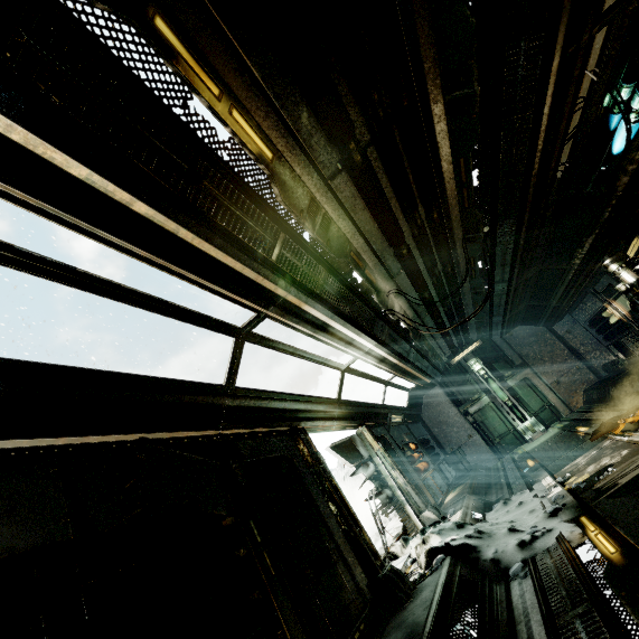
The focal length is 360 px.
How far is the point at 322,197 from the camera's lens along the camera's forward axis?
14.4ft

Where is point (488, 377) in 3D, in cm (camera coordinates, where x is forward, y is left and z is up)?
(1562, -752, -259)

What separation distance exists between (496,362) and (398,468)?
32.2ft

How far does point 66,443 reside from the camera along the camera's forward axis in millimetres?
2790

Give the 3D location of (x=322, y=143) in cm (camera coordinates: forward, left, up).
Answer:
(409, -4, 200)

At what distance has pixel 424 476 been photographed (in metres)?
10.8

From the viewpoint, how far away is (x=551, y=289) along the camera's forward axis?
11217 mm

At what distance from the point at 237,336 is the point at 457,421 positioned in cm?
1449

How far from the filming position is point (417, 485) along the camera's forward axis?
9421 mm

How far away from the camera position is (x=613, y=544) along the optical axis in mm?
3517

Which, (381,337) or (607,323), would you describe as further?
(607,323)

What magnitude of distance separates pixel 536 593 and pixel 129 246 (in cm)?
512

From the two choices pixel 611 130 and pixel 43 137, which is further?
pixel 611 130

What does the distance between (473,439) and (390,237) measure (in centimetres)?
1334

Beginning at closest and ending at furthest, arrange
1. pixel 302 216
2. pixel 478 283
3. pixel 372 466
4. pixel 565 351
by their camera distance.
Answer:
pixel 302 216 < pixel 372 466 < pixel 478 283 < pixel 565 351

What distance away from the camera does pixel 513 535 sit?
5098 millimetres

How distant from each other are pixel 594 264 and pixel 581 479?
575cm

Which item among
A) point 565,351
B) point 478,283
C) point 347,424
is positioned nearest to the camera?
point 347,424

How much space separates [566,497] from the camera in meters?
5.62

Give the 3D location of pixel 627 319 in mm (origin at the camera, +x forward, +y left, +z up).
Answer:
(11540, -10223, -1)

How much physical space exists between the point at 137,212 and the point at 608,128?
24.1ft

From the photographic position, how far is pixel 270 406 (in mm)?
5244
